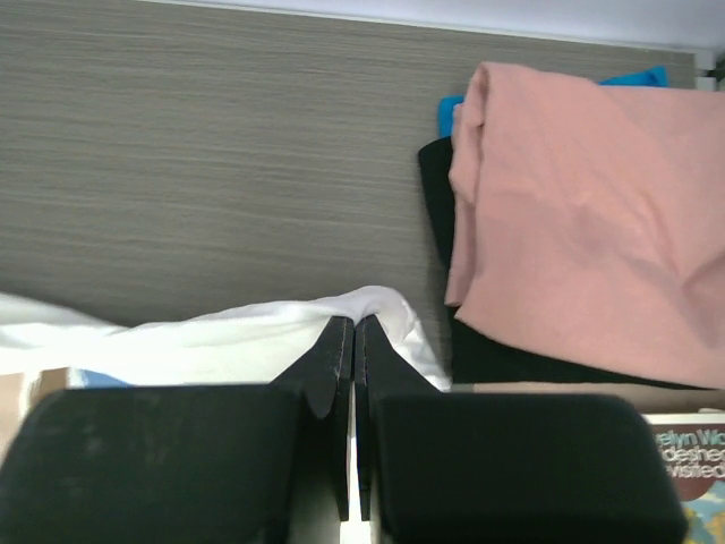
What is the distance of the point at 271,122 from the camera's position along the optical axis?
0.393 m

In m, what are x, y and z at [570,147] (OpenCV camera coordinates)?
(0.151, -0.090, 0.322)

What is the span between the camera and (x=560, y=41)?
1.335ft

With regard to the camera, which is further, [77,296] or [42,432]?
[77,296]

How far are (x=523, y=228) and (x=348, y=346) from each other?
0.733 ft

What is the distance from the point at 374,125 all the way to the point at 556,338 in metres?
0.232

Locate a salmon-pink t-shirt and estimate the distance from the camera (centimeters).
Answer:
(566, 227), 30.4 centimeters

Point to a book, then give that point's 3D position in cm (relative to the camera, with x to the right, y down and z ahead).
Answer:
[691,455], at (22.2, 12.4, 29.8)

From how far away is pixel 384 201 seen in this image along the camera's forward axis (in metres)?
0.377

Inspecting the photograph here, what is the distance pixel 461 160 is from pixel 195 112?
24.3cm

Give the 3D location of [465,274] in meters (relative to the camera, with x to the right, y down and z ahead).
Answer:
(0.069, 0.002, 0.302)

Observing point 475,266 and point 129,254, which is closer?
point 475,266

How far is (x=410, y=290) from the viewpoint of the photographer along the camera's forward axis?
1.184 ft

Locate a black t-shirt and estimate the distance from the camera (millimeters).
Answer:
[499, 357], 314 millimeters

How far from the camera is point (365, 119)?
15.45 inches

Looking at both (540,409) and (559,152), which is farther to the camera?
(559,152)

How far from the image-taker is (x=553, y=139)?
321 millimetres

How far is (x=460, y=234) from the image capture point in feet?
1.040

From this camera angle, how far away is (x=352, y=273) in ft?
1.196

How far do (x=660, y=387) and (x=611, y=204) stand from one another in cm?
13.5
